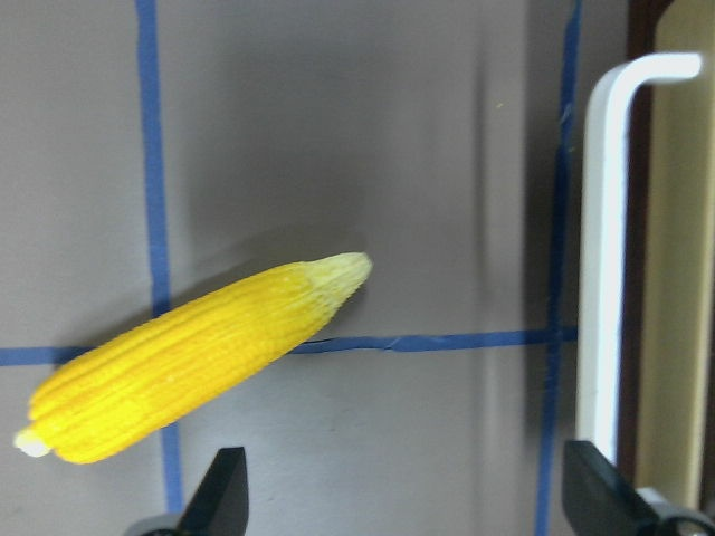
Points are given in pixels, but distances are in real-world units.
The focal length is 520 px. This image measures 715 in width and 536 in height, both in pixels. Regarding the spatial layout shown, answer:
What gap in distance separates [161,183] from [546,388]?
0.931 ft

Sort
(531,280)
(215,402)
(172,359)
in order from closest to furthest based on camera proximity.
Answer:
(172,359), (215,402), (531,280)

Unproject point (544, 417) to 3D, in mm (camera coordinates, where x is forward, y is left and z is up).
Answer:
(371, -126, -106)

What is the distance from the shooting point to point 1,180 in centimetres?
27.1

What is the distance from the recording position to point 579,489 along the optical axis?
134mm

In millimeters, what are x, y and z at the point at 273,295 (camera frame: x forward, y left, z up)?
(264, 47, -14)

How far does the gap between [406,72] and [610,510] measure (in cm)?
25.2

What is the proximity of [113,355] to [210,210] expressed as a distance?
9.3 centimetres

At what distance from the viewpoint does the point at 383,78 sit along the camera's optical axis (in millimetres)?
301

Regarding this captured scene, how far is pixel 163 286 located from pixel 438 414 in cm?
19.5

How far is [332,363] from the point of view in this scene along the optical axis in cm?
33.0

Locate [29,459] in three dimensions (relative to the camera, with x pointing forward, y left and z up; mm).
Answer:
(304, 197, -112)

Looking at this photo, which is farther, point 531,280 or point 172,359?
point 531,280

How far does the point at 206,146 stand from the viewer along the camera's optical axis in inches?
11.35

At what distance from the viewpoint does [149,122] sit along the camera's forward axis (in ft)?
0.92

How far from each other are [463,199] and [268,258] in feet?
0.41

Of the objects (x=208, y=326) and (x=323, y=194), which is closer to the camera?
(x=208, y=326)

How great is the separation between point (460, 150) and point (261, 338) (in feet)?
0.54

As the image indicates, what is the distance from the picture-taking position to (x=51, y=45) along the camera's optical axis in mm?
263

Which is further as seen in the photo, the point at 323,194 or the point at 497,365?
the point at 497,365

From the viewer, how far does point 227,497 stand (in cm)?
12.3

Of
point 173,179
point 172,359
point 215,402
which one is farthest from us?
point 215,402

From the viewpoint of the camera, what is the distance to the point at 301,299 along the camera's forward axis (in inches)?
10.50
